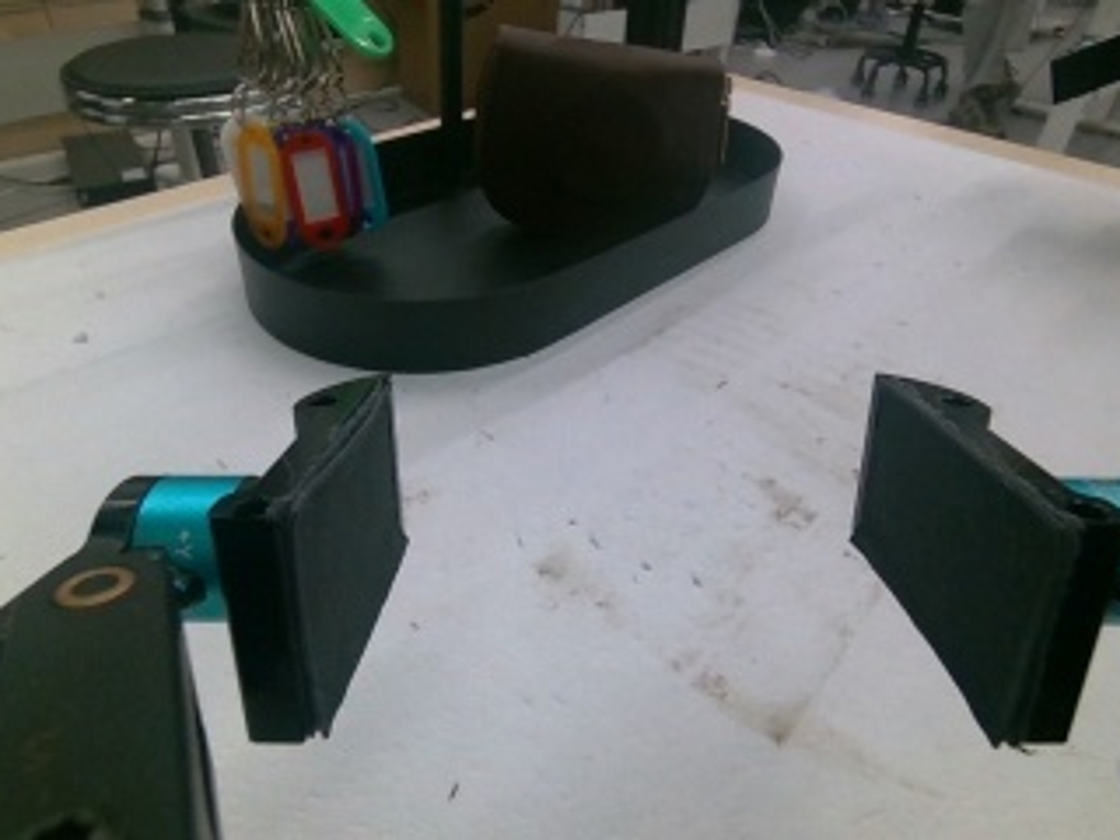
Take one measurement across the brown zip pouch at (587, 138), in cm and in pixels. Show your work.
True span ~ 11.1 cm
Edge pixels: (477, 121), (723, 159)
Span in the image = sqrt((723 - 477)**2 + (159 - 121)**2) = 249 px
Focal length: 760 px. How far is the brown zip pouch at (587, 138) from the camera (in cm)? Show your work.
Depth = focal length * true span / span in the image = 760 * 11.1 / 249 = 33.9 cm
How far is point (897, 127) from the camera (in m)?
0.593
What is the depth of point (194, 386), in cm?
26.2
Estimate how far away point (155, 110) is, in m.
0.946
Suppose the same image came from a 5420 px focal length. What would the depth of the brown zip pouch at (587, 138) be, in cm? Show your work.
Depth = focal length * true span / span in the image = 5420 * 11.1 / 249 = 241.6 cm
